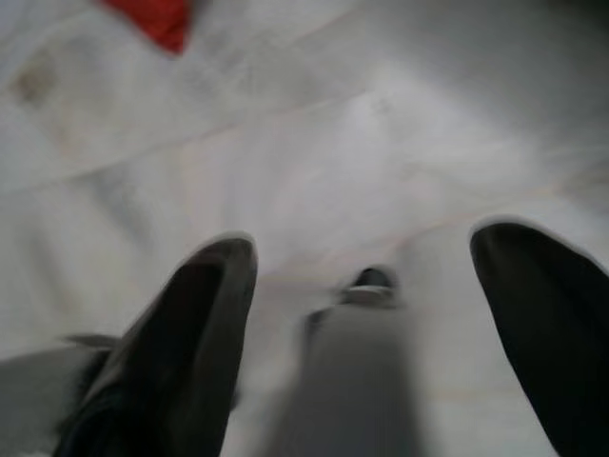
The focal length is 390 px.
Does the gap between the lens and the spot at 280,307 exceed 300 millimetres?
yes
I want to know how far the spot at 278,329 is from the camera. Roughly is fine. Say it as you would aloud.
six hundred sixty-seven millimetres
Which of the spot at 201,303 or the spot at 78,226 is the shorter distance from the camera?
the spot at 201,303
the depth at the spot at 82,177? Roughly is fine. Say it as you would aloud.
eight hundred nineteen millimetres
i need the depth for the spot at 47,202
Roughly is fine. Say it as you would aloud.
eight hundred thirty-seven millimetres
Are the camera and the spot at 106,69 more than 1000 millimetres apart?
no
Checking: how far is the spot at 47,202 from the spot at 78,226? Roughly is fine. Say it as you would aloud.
ninety-two millimetres
